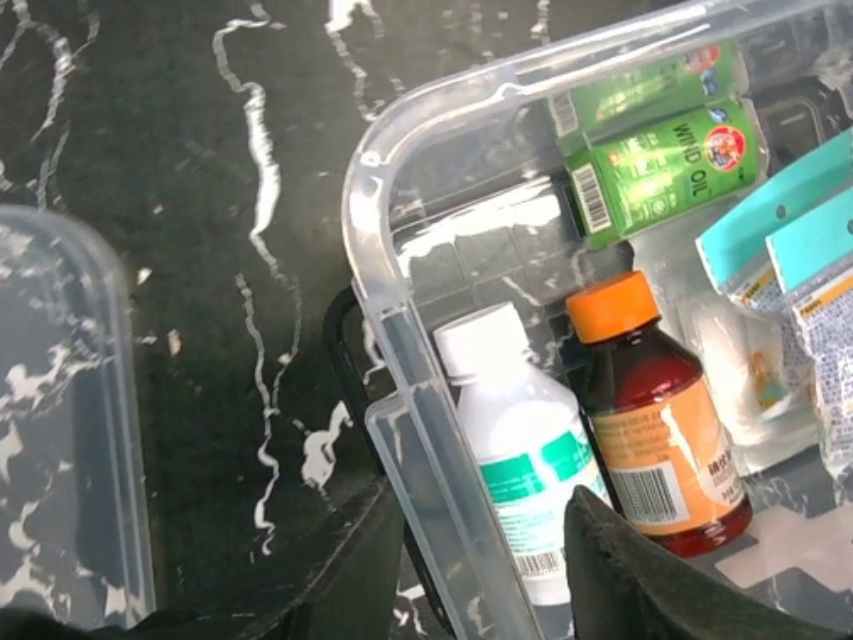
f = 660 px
### What does the orange cap measure across? (in mm)
18mm

### How far back from the lens is the orange cap? (in mm)
219mm

### How far is the white bottle near (519, 414) from where the picture was taken? (in mm)
210mm

### Report the longest visible dimension of the orange cap. (in mm)
28mm

